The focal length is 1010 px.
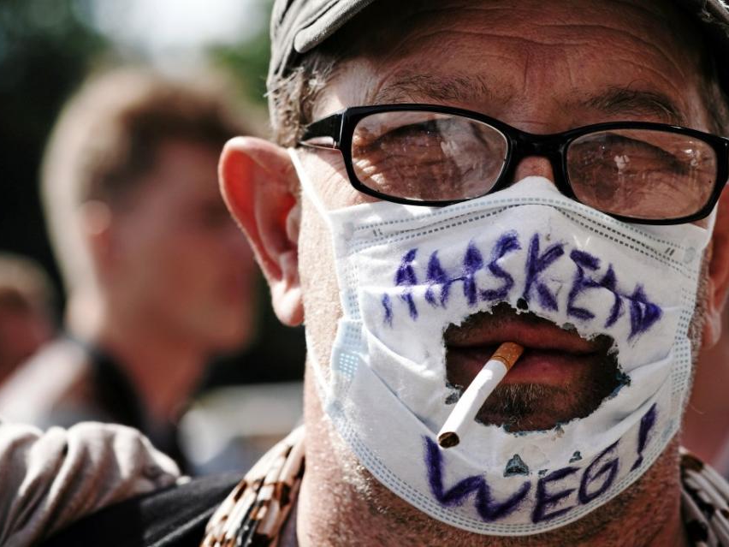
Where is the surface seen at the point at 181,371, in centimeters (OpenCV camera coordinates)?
(-95, 51, 525)

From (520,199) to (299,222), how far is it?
63 centimetres

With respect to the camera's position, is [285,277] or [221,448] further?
[221,448]

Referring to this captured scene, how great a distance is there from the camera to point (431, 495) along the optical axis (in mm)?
2032

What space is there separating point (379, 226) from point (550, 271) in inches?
14.9

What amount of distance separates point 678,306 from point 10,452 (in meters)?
1.60

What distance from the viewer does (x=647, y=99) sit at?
2.15m

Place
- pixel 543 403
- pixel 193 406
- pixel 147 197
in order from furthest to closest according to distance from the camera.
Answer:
pixel 193 406 → pixel 147 197 → pixel 543 403

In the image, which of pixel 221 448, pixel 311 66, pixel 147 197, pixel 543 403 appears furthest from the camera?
pixel 221 448

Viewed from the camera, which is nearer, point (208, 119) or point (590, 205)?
point (590, 205)

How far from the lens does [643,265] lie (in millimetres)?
2054

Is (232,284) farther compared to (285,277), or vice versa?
(232,284)

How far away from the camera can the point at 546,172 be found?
6.68 feet

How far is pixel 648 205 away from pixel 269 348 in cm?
1643

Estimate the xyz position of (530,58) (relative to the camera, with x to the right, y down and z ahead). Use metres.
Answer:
(0.35, -0.45, 2.12)

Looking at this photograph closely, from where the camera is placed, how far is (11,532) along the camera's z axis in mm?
2362

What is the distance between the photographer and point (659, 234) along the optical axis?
210 cm

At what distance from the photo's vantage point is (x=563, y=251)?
1.94 metres

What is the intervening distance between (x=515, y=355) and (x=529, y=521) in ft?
1.16

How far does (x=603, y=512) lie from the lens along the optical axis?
2104 millimetres

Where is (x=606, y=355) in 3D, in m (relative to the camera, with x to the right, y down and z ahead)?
(0.48, 0.16, 2.02)

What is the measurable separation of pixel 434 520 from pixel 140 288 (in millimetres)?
3180

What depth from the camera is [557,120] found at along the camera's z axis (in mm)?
2093
